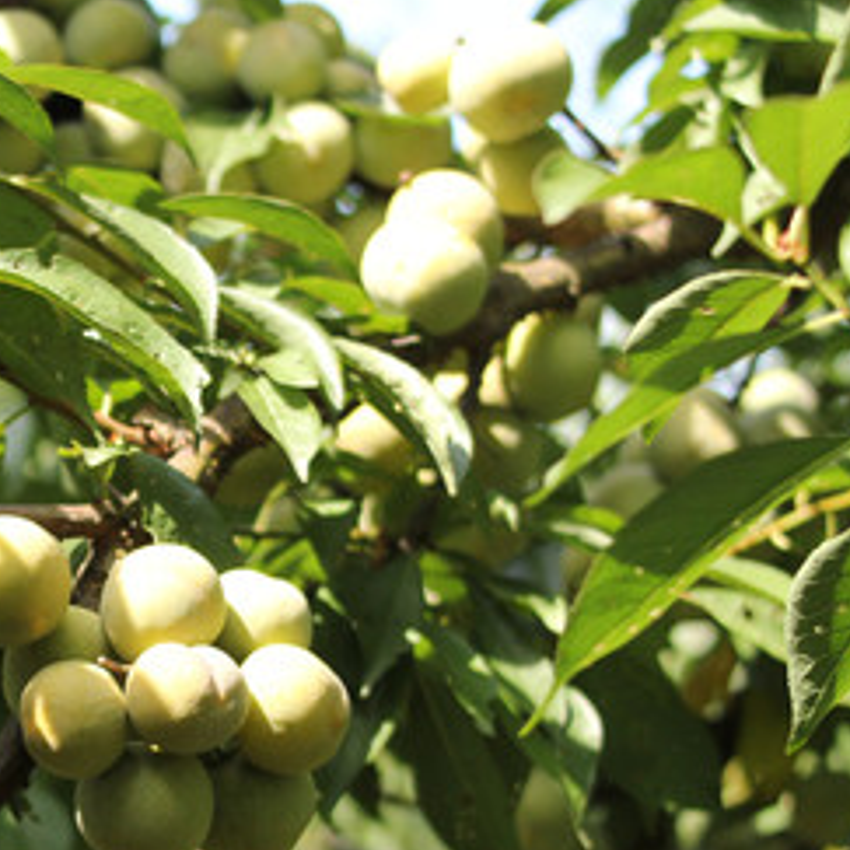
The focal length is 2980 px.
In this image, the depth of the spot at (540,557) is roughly 35.7 inches.
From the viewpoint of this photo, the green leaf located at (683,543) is 27.3 inches away.
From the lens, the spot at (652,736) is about 35.7 inches away.
